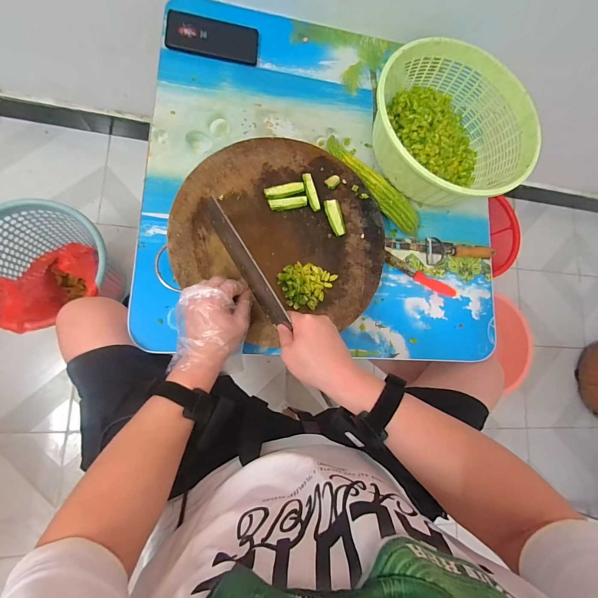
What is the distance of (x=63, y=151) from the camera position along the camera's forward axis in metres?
0.981

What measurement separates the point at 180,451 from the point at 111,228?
0.812 metres

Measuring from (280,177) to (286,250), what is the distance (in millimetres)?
125

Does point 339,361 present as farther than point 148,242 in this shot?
No

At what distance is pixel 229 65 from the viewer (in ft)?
1.901

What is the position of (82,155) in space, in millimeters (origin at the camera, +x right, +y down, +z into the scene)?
(-688, -457, 1003)

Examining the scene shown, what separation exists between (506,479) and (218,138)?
0.621 meters

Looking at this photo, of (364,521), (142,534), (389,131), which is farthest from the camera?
(389,131)

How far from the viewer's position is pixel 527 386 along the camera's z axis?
1.086 m

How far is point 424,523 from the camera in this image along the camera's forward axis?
0.891ft

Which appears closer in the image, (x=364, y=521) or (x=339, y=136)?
(x=364, y=521)

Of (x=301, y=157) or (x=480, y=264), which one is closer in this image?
(x=301, y=157)

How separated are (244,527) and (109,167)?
1.050 m

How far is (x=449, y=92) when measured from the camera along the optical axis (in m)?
0.615

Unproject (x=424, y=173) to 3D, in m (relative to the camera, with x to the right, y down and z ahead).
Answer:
(0.192, -0.192, 0.484)

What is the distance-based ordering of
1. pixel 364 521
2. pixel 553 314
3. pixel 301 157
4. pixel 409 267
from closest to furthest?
1. pixel 364 521
2. pixel 301 157
3. pixel 409 267
4. pixel 553 314

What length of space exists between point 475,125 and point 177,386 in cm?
71.4

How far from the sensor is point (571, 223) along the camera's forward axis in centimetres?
125.1

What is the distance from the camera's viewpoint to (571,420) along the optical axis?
44.75 inches

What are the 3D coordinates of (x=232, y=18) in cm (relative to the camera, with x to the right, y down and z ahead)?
(-12.4, -52.5, 59.1)

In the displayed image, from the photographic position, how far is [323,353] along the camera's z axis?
35.5 centimetres

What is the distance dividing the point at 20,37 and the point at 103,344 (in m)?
0.876

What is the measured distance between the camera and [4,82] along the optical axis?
0.842m
